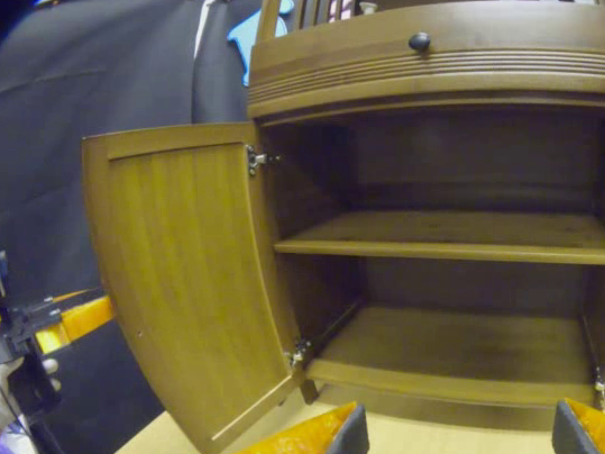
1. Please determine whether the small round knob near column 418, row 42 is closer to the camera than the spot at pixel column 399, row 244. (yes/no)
yes
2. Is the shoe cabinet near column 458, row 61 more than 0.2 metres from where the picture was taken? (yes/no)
yes
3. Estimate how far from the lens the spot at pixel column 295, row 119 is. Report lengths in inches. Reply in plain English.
Measured from the camera, the spot at pixel column 295, row 119 is 20.5 inches away.
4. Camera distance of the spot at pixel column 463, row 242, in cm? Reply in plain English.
Looking through the camera, the spot at pixel column 463, row 242 is about 47.7 centimetres away.
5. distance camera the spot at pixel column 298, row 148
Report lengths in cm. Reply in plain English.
The estimated depth of the spot at pixel column 298, row 148 from the camera is 65.6 centimetres.
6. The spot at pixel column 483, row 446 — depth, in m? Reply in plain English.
Measured from the camera, the spot at pixel column 483, row 446 is 0.447 metres away.
